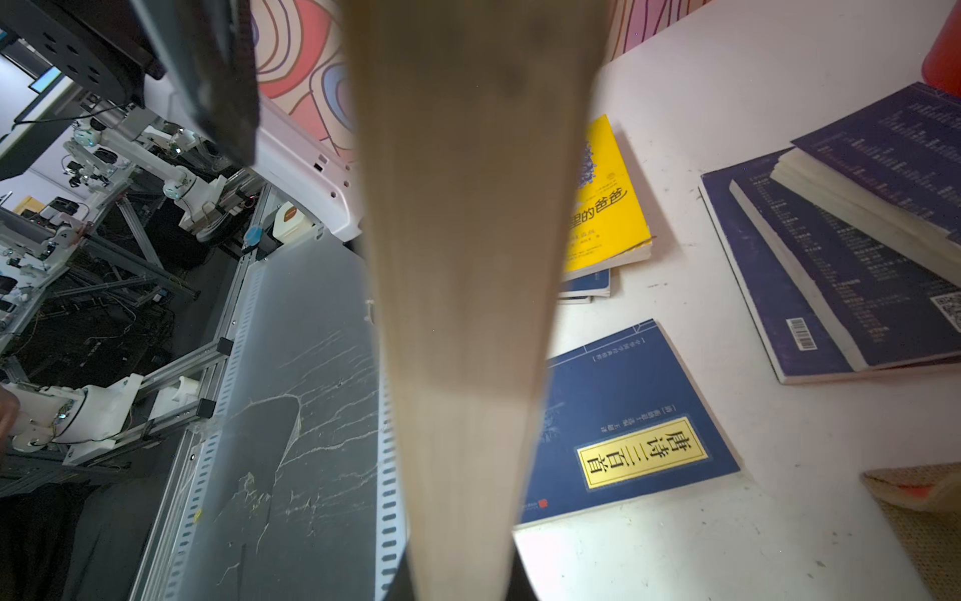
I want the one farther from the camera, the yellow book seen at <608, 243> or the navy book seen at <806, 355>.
yellow book
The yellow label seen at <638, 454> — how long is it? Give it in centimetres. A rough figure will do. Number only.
9
